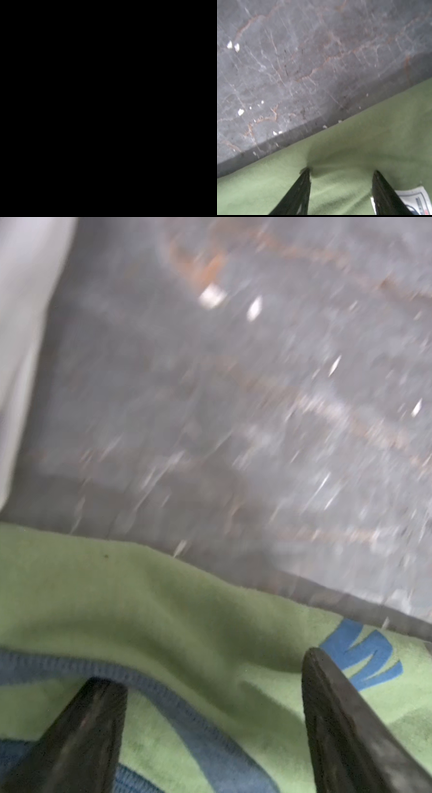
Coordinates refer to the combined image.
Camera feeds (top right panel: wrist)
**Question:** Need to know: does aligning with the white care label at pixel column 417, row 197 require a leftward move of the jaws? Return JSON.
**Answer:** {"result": false}

